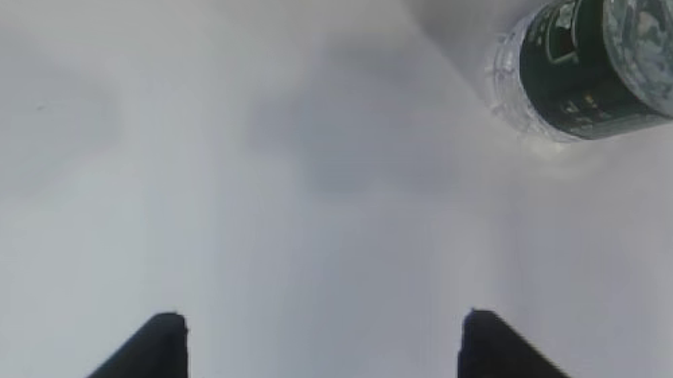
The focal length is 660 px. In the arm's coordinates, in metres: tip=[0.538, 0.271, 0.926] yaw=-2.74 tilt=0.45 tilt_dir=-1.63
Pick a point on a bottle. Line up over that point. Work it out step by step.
Bottle: at (633, 51)
Spot straight below the gripper: (244, 279)
Error right in the picture: about 0.102 m
Error up in the picture: about 0.074 m
Picture right, in the arm's axes = (cos(yaw), sin(yaw)) = (cos(-2.74), sin(-2.74)) = (-0.920, -0.391)
Picture up, in the arm's axes = (-sin(yaw), cos(yaw)) = (0.391, -0.920)
Move = error right * picture right + error up * picture up = 0.102 * (-0.920, -0.391) + 0.074 * (0.391, -0.920) = (-0.065, -0.108) m
New position = tip + move = (0.538, 0.271) + (-0.065, -0.108) = (0.473, 0.163) m
Length of the move = sqrt((-0.065)^2 + (-0.108)^2) = 0.126 m
Lined up before moving (within 0.02 m)? 0.126 >= 0.02, so no
